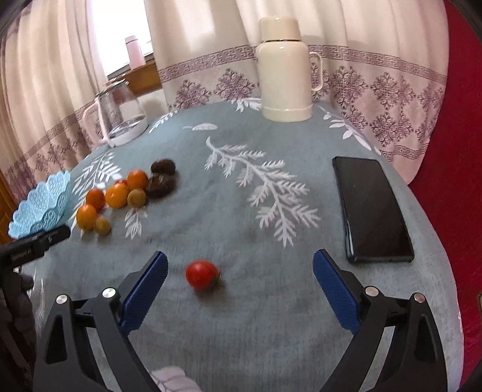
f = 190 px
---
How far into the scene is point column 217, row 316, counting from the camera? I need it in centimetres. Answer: 12.8 centimetres
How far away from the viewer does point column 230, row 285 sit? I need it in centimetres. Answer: 14.9 centimetres
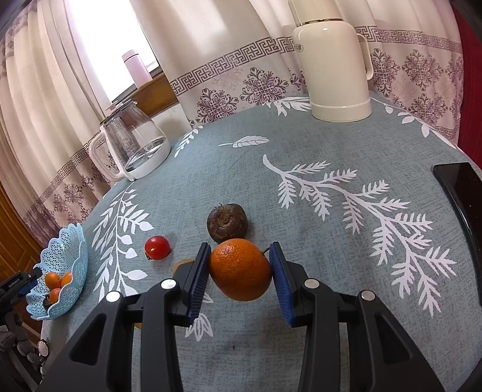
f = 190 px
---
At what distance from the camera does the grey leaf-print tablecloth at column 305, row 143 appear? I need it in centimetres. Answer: 26.5 centimetres
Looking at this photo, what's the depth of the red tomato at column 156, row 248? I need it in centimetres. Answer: 19.5 centimetres
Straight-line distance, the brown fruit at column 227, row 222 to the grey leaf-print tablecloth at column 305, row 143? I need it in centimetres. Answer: 17.2 centimetres
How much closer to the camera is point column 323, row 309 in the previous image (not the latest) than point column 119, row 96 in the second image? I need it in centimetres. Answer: 53.6 centimetres
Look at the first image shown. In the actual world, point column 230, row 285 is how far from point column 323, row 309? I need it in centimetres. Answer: 7.8 centimetres
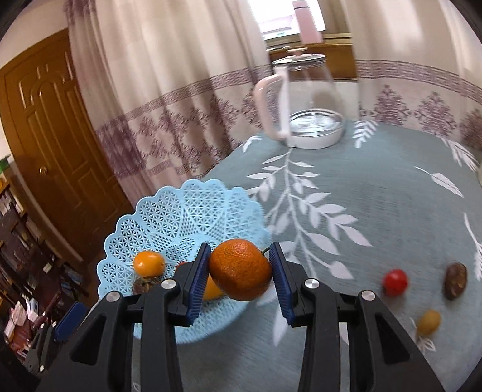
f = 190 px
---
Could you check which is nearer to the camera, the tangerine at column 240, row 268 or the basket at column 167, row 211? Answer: the tangerine
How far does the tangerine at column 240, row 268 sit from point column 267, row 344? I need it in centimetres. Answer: 11.2 centimetres
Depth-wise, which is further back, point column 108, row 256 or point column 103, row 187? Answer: point column 103, row 187
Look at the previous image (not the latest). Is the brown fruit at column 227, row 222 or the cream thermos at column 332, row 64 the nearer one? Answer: the brown fruit
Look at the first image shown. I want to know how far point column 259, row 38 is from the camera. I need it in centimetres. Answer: 47.1 centimetres
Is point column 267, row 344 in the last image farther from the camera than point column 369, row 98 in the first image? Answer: no
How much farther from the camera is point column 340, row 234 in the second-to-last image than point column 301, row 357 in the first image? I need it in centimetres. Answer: 5.1 centimetres
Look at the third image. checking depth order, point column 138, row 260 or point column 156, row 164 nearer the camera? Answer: point column 138, row 260
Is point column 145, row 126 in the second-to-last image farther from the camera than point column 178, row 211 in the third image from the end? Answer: yes
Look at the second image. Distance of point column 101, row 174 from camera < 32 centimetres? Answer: no
